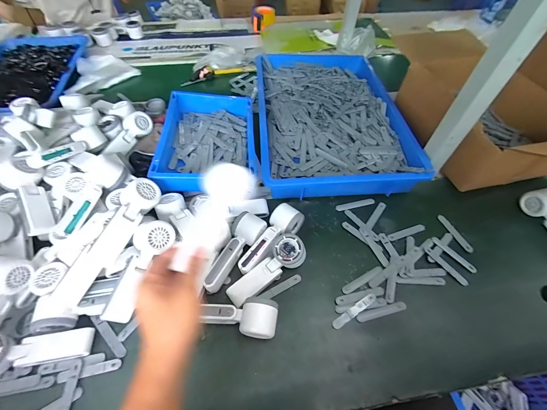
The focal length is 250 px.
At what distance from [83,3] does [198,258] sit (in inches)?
58.03

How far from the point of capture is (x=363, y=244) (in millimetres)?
539

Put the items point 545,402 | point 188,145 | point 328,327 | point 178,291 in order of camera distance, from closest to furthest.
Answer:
point 178,291 → point 328,327 → point 188,145 → point 545,402

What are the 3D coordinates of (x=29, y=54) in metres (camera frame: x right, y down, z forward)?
(-0.818, -0.507, 0.852)

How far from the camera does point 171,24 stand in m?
1.13

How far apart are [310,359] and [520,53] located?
574 millimetres

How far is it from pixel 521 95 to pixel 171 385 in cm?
105.9

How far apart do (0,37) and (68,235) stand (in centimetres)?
110.2

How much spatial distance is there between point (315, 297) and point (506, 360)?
1.117 ft

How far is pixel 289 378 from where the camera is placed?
407 mm

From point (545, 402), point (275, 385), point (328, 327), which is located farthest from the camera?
point (545, 402)

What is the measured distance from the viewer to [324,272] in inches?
19.79

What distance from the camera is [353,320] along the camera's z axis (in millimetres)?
452

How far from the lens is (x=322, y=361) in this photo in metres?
0.42

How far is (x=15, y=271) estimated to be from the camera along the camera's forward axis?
42.3 cm

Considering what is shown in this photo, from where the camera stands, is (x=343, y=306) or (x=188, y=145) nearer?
(x=343, y=306)

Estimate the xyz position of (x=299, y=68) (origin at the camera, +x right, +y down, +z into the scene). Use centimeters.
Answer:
(8.5, -44.5, 83.1)

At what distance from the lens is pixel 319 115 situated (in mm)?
713

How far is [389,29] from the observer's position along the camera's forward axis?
53.60 inches

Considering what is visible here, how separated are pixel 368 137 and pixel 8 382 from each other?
0.85m

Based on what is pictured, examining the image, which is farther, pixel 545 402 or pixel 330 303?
pixel 545 402

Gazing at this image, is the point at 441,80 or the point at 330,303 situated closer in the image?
the point at 330,303

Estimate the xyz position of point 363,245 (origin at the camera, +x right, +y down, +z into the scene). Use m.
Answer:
(0.192, 0.086, 0.539)
